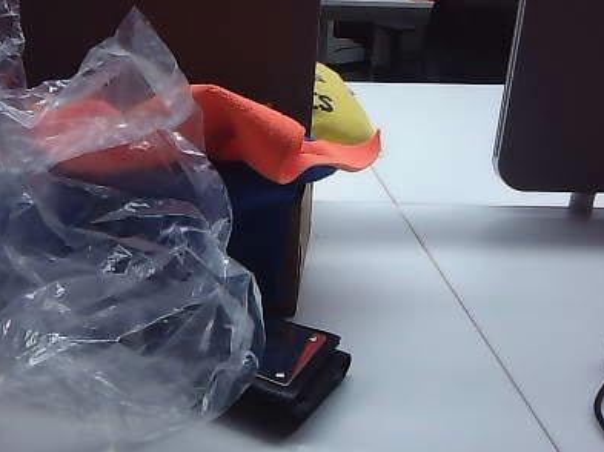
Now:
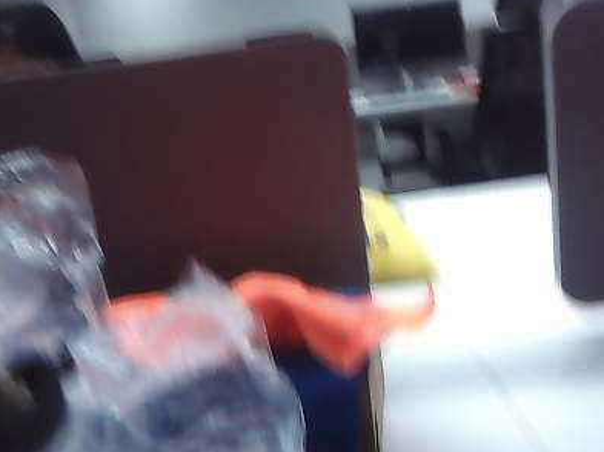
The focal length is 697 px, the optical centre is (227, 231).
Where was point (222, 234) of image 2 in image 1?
hidden
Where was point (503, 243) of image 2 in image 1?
[443, 130]
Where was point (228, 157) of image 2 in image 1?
out of view
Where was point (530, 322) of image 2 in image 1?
[462, 197]
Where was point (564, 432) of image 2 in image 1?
[483, 291]
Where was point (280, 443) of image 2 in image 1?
[203, 237]
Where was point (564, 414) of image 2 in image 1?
[485, 276]
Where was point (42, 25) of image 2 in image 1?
out of view
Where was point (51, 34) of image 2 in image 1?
out of view
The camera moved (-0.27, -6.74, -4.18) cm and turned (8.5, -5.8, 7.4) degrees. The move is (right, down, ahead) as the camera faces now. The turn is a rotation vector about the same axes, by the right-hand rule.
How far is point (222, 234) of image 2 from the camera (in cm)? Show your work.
Same point in image 1: hidden, so can't triangulate
Estimated depth ≈ 74.9 cm
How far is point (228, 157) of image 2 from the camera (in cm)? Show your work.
Same point in image 1: out of view, so can't triangulate
Estimated depth ≈ 72.8 cm
